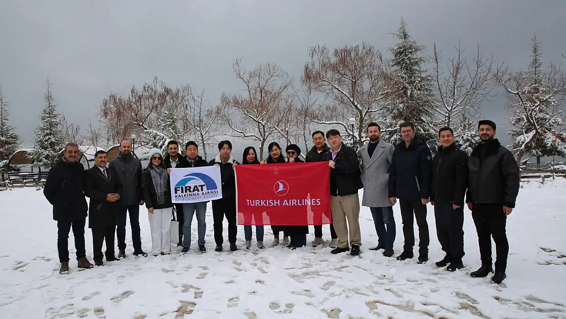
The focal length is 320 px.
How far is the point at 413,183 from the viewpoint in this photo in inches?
203

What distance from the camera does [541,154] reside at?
35.5 metres

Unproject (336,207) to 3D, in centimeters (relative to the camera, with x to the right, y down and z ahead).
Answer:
(103, 93, 605)

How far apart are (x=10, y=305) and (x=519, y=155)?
20.0m

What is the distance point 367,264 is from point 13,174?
149ft

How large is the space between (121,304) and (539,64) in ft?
120

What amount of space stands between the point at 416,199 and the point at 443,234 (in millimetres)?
641

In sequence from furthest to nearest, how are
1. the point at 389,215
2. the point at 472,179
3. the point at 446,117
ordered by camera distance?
the point at 446,117, the point at 389,215, the point at 472,179

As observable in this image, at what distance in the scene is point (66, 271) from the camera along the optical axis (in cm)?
517

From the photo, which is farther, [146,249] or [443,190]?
[146,249]

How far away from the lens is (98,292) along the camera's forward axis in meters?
4.30

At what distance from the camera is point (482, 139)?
14.7 ft

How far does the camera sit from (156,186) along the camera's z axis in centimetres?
604

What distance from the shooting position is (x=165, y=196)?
242 inches

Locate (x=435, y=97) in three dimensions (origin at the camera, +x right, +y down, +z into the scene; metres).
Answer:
(9.92, -4.06, 20.56)

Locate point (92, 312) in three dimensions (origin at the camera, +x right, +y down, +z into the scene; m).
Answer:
(-2.23, 1.79, 3.69)

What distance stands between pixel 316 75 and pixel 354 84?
2485 mm

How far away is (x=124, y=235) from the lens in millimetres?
6062

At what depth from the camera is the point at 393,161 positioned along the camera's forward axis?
548cm

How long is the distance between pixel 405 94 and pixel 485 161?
21436mm

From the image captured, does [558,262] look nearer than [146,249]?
Yes

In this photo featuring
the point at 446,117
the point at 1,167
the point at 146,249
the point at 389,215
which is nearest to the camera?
the point at 389,215
